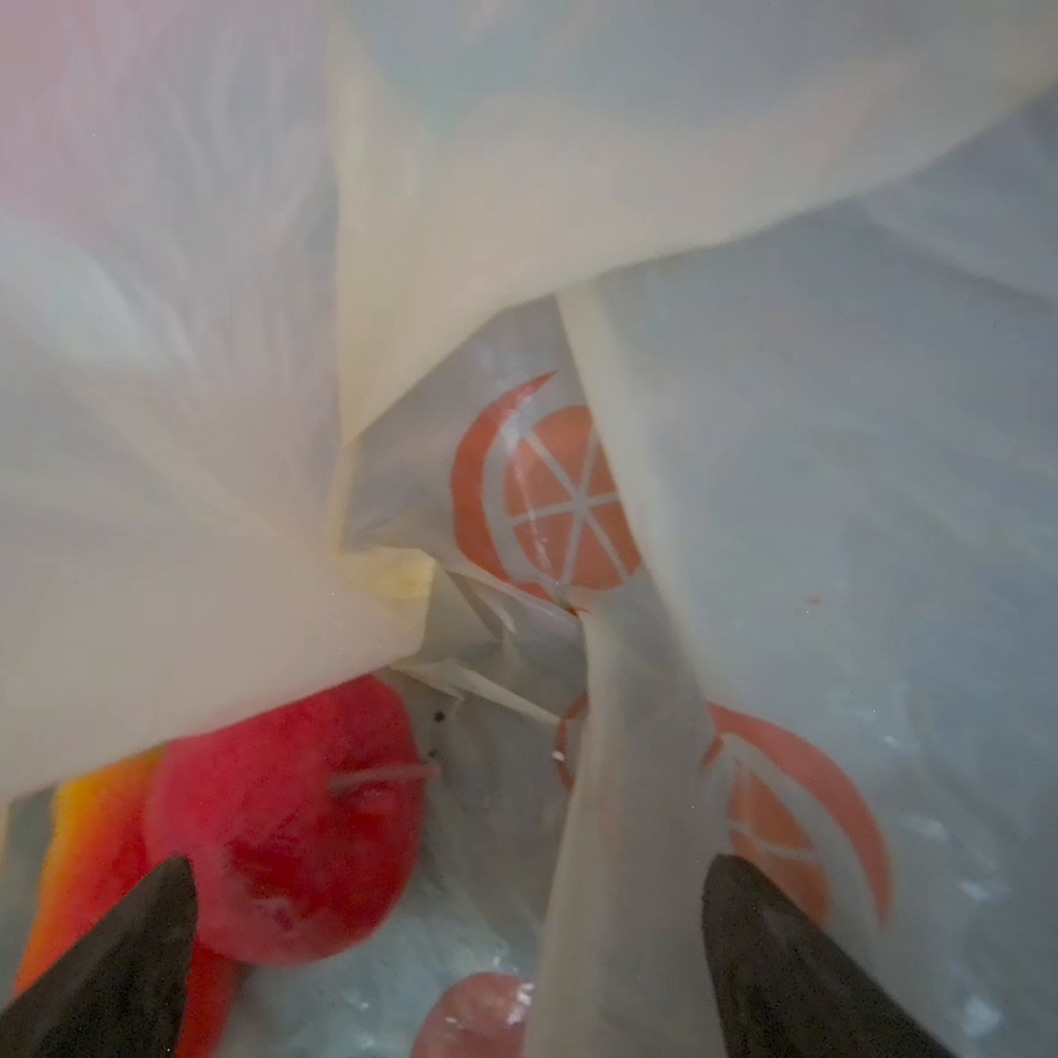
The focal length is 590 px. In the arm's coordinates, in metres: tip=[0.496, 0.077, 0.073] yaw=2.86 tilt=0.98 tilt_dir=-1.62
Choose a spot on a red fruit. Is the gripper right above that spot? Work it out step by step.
Red fruit: at (475, 1023)
Going straight down, the gripper lands at: (526, 876)
Error right in the image ~ -0.014 m
Error up in the image ~ -0.028 m
Image right, in the arm's axes = (cos(yaw), sin(yaw)) = (cos(2.86), sin(2.86)) = (-0.961, 0.278)
Image up, in the arm's axes = (-sin(yaw), cos(yaw)) = (-0.278, -0.961)
Move = error right * image right + error up * image up = -0.014 * (-0.961, 0.278) + (-0.028) * (-0.278, -0.961) = (0.021, 0.023) m
Target = tip + move = (0.496, 0.077) + (0.021, 0.023) = (0.517, 0.100) m
Length of the move = sqrt(0.021**2 + 0.023**2) = 0.031 m
Lined up (within 0.02 m)? 0.031 >= 0.02, so no
